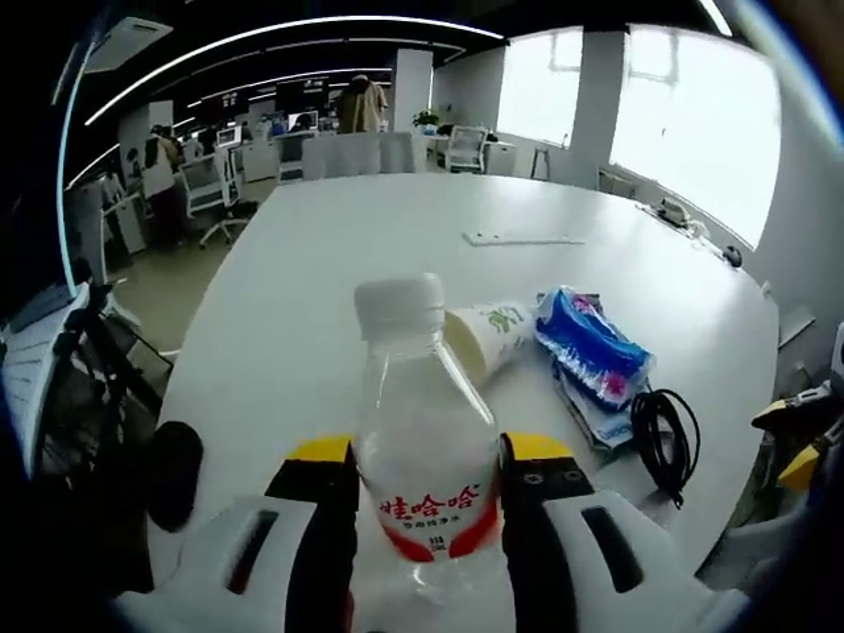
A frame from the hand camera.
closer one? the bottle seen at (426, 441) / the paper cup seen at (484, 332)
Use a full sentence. Between the bottle seen at (426, 441) and the paper cup seen at (484, 332), the one that comes first in depth is the bottle.
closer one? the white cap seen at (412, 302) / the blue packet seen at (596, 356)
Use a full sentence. Between the white cap seen at (412, 302) and the blue packet seen at (596, 356), the one that comes first in depth is the white cap.
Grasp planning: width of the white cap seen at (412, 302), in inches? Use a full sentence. Measured across, the white cap seen at (412, 302) comes to 0.6 inches.
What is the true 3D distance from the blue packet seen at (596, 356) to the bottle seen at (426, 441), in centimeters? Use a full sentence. A string stretched from the blue packet seen at (596, 356) to the bottle seen at (426, 441) would measure 23.2 centimeters.
